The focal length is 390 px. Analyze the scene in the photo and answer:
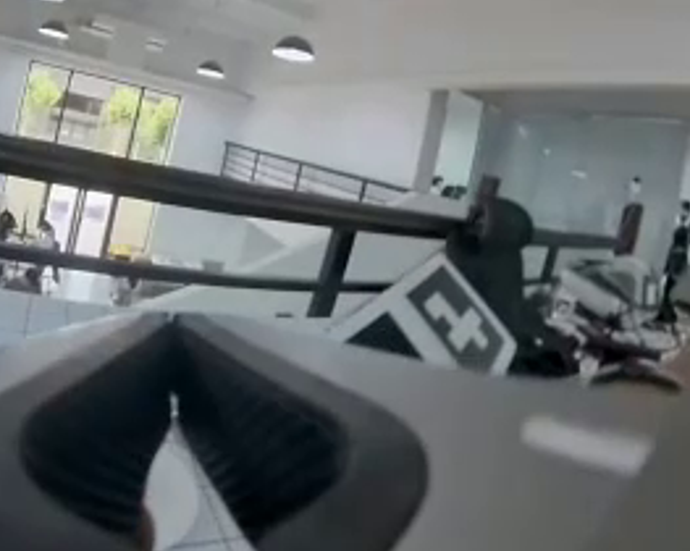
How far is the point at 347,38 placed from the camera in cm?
500.3

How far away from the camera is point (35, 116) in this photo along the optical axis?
431.9cm

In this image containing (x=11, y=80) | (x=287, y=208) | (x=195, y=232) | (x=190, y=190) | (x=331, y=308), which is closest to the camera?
(x=190, y=190)

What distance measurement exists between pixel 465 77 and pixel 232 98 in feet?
12.041

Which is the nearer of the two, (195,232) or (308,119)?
(308,119)

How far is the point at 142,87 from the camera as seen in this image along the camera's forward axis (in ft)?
16.887

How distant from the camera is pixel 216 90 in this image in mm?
5771

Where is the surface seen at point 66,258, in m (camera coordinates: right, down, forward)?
(-0.545, 0.003, 0.688)

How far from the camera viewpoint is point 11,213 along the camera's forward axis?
4613 millimetres

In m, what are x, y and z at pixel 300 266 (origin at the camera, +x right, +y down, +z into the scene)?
(-0.328, -0.064, 3.144)

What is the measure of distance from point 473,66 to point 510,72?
0.409 m

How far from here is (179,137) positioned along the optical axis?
18.798ft

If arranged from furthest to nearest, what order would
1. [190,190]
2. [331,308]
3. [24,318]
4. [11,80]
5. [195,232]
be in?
[195,232] → [11,80] → [331,308] → [190,190] → [24,318]

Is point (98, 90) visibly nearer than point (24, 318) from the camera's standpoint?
No

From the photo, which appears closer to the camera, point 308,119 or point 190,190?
point 190,190

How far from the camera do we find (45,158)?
1.799ft

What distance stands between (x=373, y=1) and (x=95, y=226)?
585.7cm

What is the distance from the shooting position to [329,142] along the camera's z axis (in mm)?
5456

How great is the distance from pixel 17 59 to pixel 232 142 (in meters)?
3.867

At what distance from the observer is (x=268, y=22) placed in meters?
5.300

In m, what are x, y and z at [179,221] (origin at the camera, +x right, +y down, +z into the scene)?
(-2.775, -0.820, 6.527)

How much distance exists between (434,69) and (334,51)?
156.9 centimetres

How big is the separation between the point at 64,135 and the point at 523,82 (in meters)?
6.125
